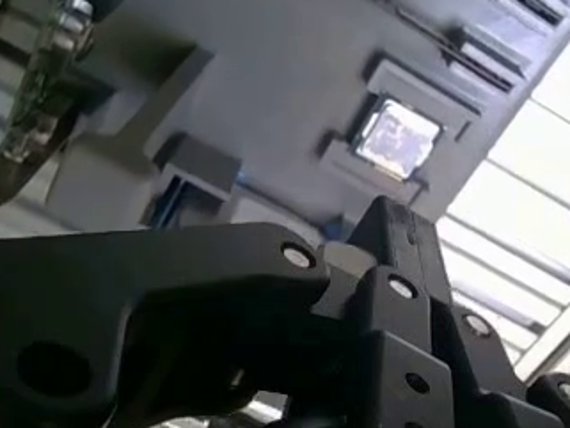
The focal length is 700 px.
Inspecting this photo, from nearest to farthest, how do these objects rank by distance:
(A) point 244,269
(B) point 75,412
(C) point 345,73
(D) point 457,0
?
(B) point 75,412, (A) point 244,269, (D) point 457,0, (C) point 345,73

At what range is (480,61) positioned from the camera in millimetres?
313

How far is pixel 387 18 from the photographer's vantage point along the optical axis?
1.084 ft

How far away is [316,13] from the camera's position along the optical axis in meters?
0.334

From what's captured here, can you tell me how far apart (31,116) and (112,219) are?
0.096m

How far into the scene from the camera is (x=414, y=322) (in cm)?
10.8

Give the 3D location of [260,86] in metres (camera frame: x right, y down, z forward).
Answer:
(-0.011, -0.063, 0.354)

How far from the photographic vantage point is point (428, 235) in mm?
154

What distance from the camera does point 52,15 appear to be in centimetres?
27.7

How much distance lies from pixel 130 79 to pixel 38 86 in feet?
0.217

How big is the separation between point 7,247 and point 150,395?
0.090ft

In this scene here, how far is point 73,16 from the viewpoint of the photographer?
28.1 cm

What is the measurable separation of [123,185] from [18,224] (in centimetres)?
21.1

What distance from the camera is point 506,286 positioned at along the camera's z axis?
0.402m

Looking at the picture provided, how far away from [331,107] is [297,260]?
0.820 ft

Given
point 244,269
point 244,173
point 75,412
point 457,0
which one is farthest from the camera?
point 244,173

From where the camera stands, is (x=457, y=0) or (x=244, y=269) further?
(x=457, y=0)

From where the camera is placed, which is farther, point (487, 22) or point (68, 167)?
point (487, 22)

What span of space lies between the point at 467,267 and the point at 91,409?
352 mm

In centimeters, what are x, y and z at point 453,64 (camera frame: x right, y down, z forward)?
(7.7, -6.8, 31.7)

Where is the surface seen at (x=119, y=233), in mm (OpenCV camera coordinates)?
(-22, 3, 98)

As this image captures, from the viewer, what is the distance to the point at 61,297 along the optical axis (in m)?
0.082

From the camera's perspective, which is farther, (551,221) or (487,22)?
(551,221)
